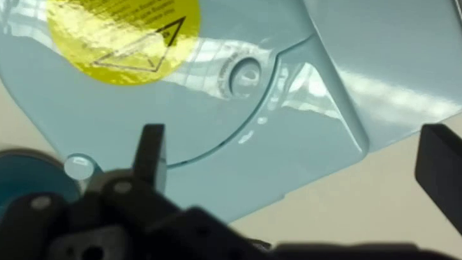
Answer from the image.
How far are the small round button-like dimple at (245, 74) and the yellow round sticker at (124, 0) from each other?
A) 3 centimeters B) 1 centimeter C) 6 centimeters
-> C) 6 centimeters
Guess how far the small round button-like dimple at (245, 74) is from the lens.
A) 10 centimeters B) 100 centimeters C) 46 centimeters D) 21 centimeters
-> D) 21 centimeters
